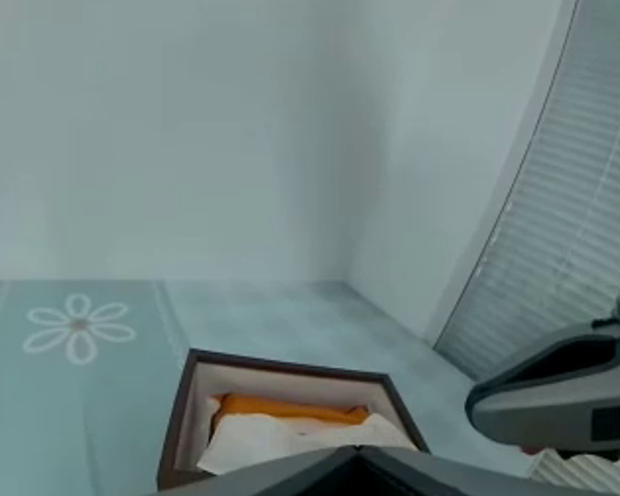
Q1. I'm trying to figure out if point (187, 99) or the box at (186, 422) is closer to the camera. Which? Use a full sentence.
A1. Comparing point (187, 99) and the box at (186, 422), the smaller distance from the camera belongs to the box at (186, 422).

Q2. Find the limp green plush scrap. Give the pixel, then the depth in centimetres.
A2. I can't see the limp green plush scrap here.

